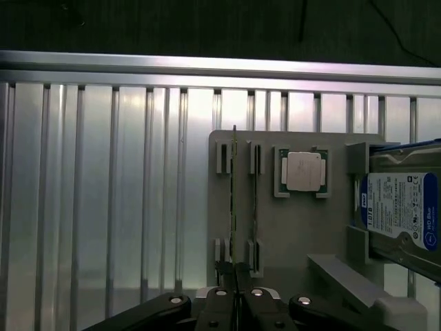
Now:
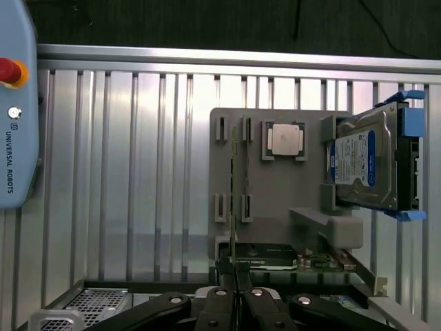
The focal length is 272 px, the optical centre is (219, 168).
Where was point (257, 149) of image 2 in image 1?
[268, 183]
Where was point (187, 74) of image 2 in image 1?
[181, 87]
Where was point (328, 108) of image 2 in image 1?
[355, 130]
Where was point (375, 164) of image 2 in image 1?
[437, 221]
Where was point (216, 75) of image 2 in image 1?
[216, 89]
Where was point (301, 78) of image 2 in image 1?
[322, 93]
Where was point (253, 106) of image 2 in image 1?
[263, 128]
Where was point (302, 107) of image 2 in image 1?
[323, 129]
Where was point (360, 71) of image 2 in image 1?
[394, 84]
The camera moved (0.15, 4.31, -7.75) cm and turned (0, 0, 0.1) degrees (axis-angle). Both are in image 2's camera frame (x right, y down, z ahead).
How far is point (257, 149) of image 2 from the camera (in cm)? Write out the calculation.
Match in image 1: (268, 183)
Lens distortion: small
Corrected for the turn = (268, 183) rotated by (0, 0, -0.1) degrees = (268, 183)
Shift in y = 183 − 149 = 34 px
Pixels from centre = 183 − 168 = 15 px
Depth = (focal length × move down − pixels from centre × move ahead) / shift = (272 × 4.31 − 15 × (-7.75)) / 34 = (1172.32 − (-116.25)) / 34 = 1288.57 / 34 = 37.9 cm
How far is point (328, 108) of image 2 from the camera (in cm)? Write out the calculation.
Match in image 1: (355, 130)
Lens distortion: small
Corrected for the turn = (355, 130) rotated by (0, 0, -0.1) degrees = (355, 130)
Shift in x = 355 − 328 = 27 px
Pixels from centre = 355 − 219 = 136 px
Depth = (focal length × move right − pixels from centre × move ahead) / shift = (272 × 0.15 − 136 × (-7.75)) / 27 = (40.8 − (-1054)) / 27 = 1094.8 / 27 = 40.5 cm
